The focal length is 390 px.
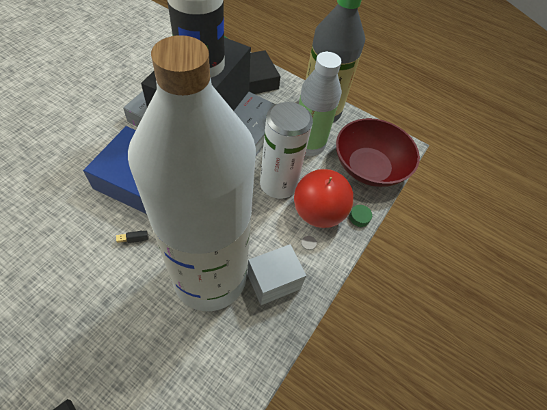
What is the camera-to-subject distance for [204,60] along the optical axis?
0.204 meters

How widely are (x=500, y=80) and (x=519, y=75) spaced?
0.141 metres

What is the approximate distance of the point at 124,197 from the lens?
49.2 cm

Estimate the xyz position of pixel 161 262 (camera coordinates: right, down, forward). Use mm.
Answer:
(-136, 70, 471)

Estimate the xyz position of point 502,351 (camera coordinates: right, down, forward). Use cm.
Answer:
(76.5, 48.9, 129.2)

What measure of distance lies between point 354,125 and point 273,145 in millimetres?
185

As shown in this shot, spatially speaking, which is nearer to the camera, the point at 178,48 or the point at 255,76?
the point at 178,48

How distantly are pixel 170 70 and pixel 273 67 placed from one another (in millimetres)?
472

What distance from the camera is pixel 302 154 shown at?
0.466m

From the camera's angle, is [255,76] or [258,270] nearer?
[258,270]

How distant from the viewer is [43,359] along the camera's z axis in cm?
40.3

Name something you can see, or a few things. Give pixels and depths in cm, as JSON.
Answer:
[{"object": "bottle", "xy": [321, 100], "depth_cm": 49.1}, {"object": "can", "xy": [284, 148], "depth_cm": 44.2}, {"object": "bowl", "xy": [377, 152], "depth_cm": 59.1}]

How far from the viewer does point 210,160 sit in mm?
238

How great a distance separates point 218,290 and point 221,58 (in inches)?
11.29

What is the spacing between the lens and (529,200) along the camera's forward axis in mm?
1647

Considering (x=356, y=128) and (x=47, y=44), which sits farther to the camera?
(x=47, y=44)

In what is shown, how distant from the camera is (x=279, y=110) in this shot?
17.26 inches

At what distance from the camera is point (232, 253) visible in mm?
339
